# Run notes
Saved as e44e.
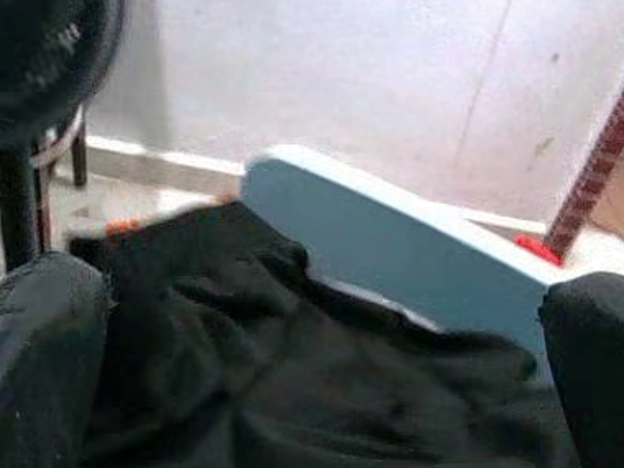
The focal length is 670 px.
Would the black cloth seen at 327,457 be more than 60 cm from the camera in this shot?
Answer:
no
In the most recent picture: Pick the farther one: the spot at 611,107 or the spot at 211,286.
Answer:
the spot at 611,107
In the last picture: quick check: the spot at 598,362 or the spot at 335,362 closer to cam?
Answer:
the spot at 598,362
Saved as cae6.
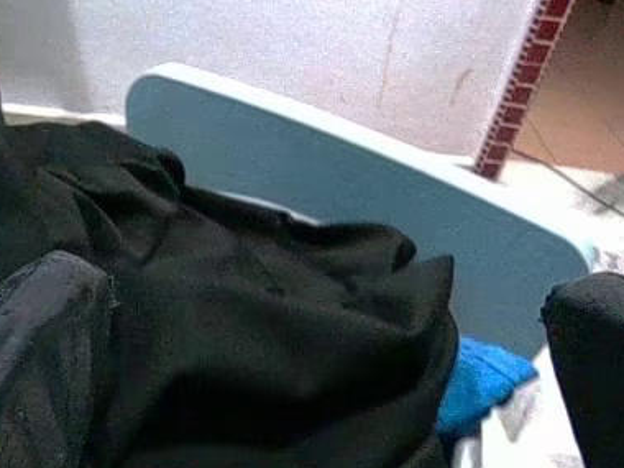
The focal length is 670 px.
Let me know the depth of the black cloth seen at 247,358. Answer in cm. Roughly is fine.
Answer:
around 27 cm
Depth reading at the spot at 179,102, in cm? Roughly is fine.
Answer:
around 50 cm
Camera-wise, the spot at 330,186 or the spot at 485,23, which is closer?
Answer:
the spot at 330,186
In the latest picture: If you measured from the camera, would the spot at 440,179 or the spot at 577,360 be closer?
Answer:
the spot at 577,360
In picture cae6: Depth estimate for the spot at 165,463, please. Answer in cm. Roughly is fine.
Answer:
around 24 cm
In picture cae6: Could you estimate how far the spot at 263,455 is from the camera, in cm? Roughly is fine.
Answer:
around 26 cm
